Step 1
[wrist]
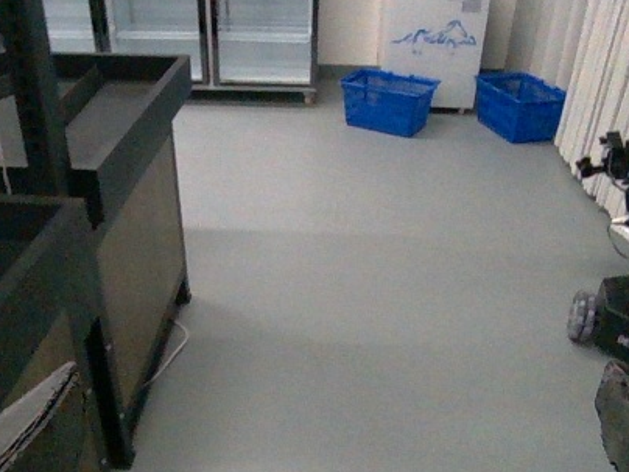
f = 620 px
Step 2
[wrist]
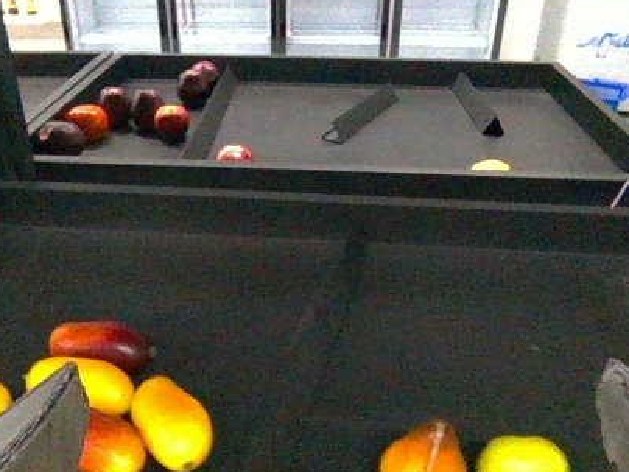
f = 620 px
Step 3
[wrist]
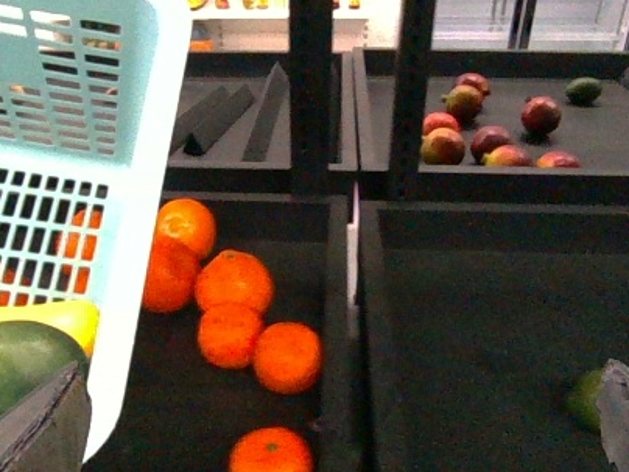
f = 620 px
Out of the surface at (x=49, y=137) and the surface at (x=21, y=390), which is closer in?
the surface at (x=21, y=390)
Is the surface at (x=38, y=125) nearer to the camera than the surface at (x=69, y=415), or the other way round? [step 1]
the surface at (x=69, y=415)
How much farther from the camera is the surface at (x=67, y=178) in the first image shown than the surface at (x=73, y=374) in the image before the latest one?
87.5 cm
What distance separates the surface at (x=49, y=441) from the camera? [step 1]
~8.4 cm
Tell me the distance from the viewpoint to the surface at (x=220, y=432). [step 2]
~63.1 cm
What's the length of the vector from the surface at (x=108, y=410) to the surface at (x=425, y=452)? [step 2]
~30.3 cm
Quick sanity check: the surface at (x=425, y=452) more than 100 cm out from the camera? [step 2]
no
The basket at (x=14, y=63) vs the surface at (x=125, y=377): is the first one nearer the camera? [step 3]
no
